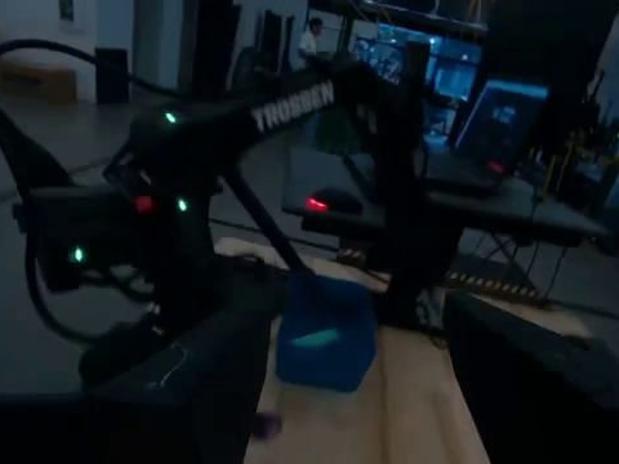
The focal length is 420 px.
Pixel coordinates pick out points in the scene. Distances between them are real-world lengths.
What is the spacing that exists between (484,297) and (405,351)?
312 millimetres

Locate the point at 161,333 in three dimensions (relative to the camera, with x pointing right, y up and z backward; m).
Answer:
(-0.118, -0.081, -0.337)

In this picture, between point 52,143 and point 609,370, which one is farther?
point 52,143

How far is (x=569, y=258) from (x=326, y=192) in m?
3.380

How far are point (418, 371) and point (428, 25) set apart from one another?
499.2cm

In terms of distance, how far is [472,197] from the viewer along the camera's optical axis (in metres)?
0.979

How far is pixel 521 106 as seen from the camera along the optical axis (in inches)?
38.69

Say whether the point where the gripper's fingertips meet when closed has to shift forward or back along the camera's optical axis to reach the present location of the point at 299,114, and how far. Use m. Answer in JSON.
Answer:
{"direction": "forward", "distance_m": 0.273}

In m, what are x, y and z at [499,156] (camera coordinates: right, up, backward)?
(0.466, 0.185, -1.012)

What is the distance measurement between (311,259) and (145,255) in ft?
1.761

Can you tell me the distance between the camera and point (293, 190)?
1.028 metres

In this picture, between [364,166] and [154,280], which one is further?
[364,166]

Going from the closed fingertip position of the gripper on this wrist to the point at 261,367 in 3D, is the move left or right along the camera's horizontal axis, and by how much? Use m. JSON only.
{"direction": "left", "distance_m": 0.024}

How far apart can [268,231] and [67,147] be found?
3622mm

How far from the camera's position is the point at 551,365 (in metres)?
0.065

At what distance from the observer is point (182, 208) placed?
1.099ft

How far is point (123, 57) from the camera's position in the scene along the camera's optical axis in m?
5.252

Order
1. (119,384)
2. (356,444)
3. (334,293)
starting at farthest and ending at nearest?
(334,293), (356,444), (119,384)

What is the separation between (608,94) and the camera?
459.6cm

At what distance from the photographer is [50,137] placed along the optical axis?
376.4 centimetres

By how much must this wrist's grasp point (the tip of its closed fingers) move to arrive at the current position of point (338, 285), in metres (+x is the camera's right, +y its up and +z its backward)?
(0.034, -0.066, -0.559)

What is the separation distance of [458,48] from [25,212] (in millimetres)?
5065

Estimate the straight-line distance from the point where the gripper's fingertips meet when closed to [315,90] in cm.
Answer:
31.4

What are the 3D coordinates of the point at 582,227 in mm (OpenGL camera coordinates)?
(636, 11, -955)

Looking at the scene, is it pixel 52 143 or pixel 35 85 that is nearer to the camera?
pixel 52 143

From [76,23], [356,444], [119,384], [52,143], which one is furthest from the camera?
[76,23]

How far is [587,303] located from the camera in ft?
9.126
